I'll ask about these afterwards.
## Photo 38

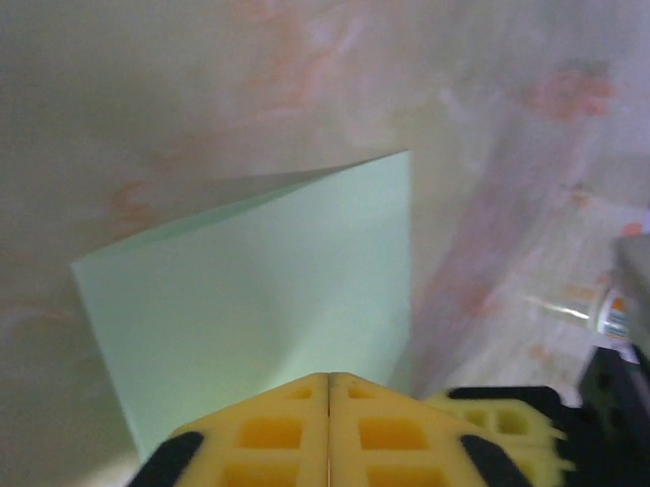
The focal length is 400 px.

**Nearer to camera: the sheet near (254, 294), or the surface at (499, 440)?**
the sheet near (254, 294)

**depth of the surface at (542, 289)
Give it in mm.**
257 mm

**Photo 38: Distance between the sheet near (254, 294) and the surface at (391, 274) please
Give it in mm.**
55 mm

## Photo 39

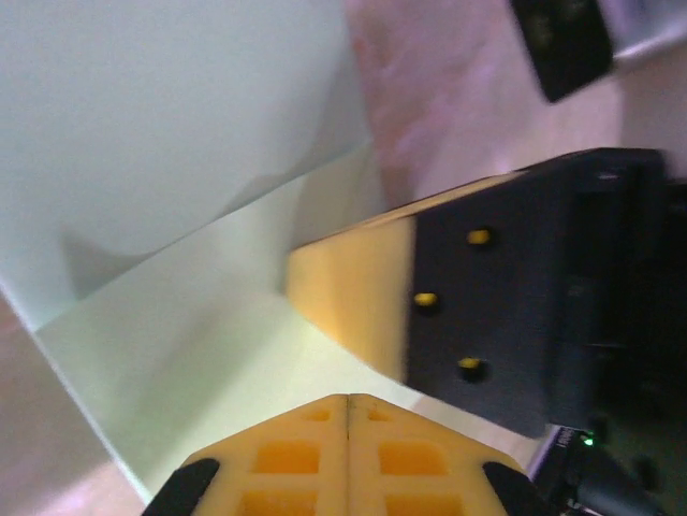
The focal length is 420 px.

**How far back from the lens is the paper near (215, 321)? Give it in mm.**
102 mm

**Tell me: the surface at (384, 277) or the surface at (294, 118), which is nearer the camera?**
the surface at (384, 277)

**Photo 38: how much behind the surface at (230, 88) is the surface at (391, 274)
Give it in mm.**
55 mm

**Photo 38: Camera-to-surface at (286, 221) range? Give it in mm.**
100 mm

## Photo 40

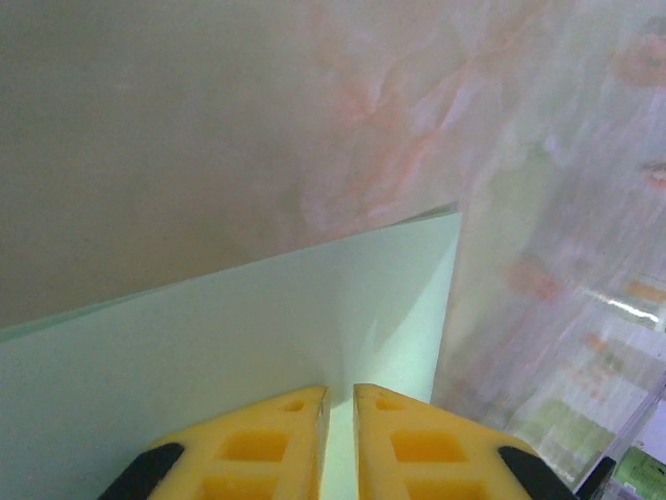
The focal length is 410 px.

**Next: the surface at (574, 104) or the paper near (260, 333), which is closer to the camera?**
the paper near (260, 333)

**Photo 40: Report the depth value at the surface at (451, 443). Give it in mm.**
69 mm

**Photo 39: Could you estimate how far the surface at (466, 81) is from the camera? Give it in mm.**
164 mm

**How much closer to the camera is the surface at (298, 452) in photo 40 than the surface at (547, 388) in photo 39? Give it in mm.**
27 mm

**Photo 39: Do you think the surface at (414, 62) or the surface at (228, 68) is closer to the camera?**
the surface at (228, 68)

